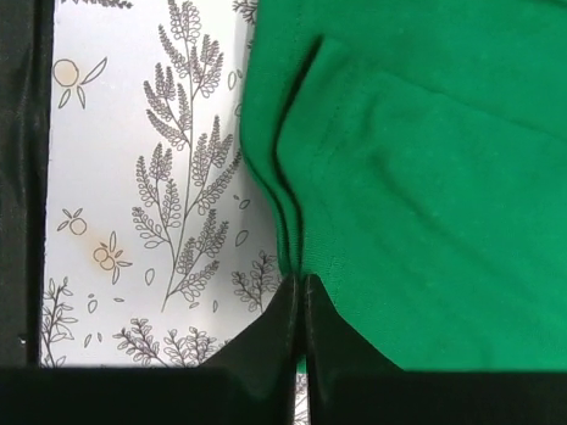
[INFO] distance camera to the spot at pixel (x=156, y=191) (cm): 17.5
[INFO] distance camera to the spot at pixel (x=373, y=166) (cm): 18.0
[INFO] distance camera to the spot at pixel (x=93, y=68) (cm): 16.2
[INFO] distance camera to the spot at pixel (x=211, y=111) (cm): 17.1
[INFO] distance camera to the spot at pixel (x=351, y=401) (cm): 3.2
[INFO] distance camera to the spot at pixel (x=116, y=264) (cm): 17.8
